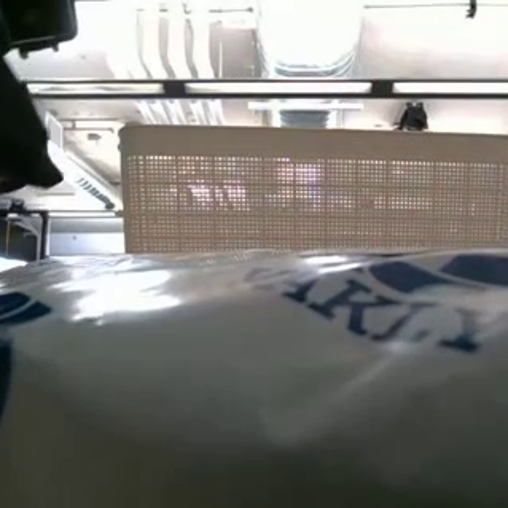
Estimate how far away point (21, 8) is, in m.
0.273
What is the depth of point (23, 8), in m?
0.273
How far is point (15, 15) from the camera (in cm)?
27.4
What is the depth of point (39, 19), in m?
0.282
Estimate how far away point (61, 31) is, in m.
0.293
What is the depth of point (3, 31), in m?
0.278
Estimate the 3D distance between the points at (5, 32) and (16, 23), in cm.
0.8
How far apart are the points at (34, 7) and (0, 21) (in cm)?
1.9
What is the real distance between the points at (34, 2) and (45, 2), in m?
0.005
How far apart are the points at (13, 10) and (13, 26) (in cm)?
0.9
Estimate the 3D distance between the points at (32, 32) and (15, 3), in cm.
1.8
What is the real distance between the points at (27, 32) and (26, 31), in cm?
0.1
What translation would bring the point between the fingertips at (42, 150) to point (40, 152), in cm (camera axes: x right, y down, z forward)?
-0.8, -0.3, 1.5
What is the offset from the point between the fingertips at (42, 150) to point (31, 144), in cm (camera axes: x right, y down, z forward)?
-1.3, -0.7, 1.7
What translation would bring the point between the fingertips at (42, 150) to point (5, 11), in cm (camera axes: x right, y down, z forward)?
-4.2, -8.5, 4.7
